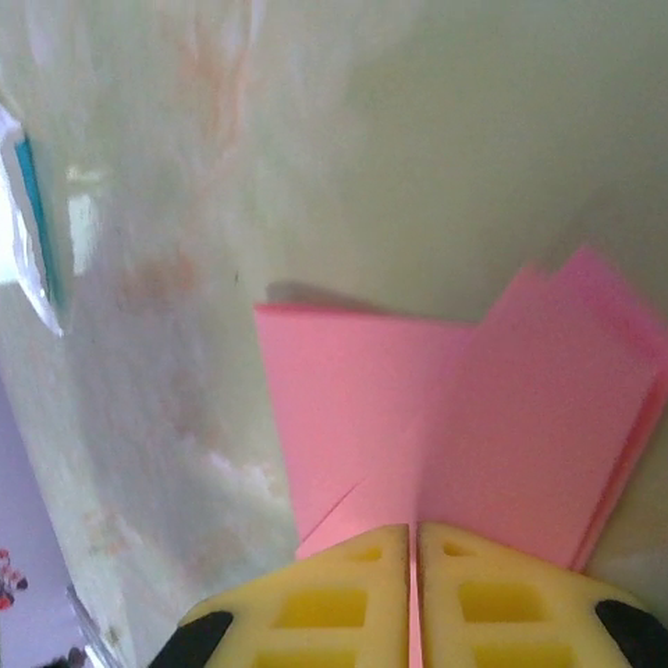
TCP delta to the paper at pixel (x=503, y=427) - right: 12 mm, up: 29 mm, back: 6 mm
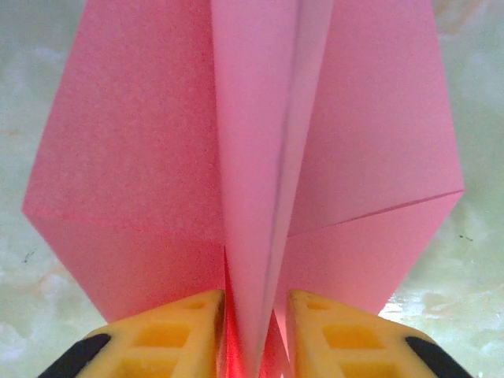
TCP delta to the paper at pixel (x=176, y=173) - left: 19 mm, up: 40 mm, back: 4 mm
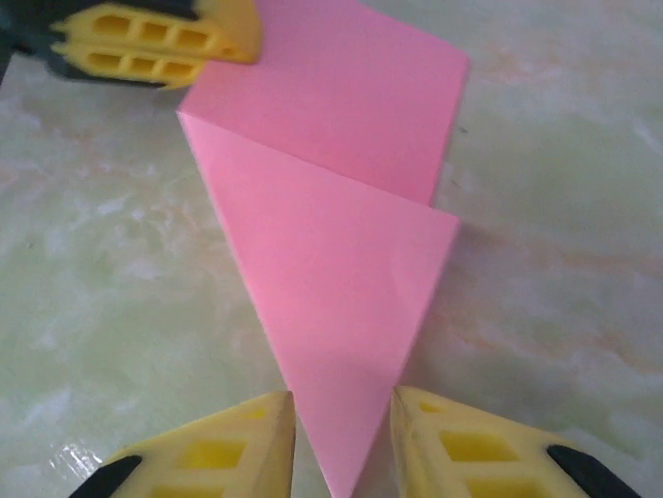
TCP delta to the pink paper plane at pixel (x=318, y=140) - left: 8 mm, up: 46 mm, forward: 85 mm
